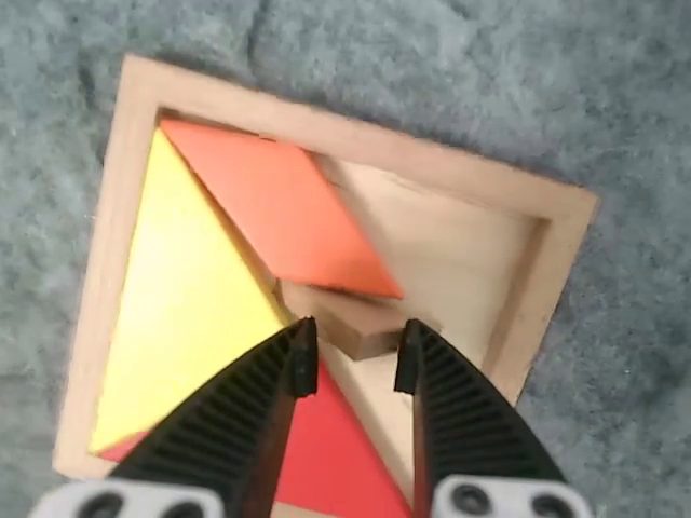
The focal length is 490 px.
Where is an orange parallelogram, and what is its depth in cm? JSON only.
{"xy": [280, 206], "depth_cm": 12.9}
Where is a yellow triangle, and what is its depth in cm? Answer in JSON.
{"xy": [184, 302], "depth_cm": 13.6}
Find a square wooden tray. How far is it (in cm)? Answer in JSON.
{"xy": [561, 253], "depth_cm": 13.2}
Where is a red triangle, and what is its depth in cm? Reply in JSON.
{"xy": [334, 454], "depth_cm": 14.4}
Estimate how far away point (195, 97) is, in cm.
12.5
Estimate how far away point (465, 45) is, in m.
0.127
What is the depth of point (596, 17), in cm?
12.5
